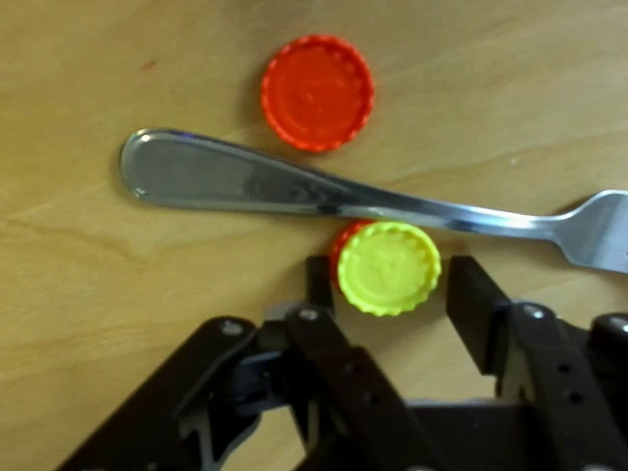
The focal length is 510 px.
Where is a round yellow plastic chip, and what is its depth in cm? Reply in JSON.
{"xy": [390, 269], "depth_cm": 16.2}
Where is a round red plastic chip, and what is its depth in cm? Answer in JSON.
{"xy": [341, 241], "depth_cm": 16.1}
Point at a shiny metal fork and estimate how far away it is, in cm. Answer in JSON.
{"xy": [429, 211], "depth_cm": 15.4}
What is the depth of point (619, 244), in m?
0.162
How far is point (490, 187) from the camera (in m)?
0.159
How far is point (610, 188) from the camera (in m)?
0.160
